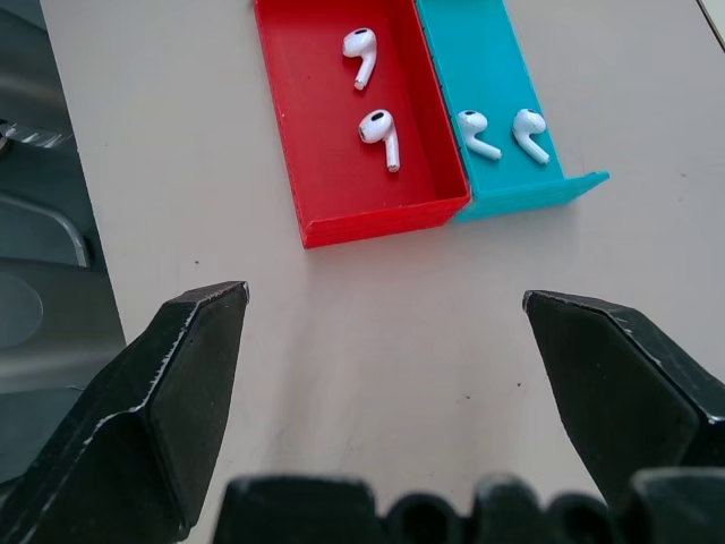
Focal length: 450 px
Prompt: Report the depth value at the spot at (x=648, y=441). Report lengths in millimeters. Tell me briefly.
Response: Roughly 65mm from the viewpoint.

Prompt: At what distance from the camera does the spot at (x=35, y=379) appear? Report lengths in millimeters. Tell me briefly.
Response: Looks like 334mm.

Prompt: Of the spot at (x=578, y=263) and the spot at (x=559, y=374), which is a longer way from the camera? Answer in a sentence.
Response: The spot at (x=578, y=263) is more distant.

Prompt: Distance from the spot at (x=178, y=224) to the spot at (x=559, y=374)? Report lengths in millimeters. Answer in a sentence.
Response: They're about 171mm apart.

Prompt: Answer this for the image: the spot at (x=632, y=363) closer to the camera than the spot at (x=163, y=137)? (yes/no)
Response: yes

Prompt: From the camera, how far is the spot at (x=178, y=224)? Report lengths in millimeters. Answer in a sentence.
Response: I'd say 203mm.

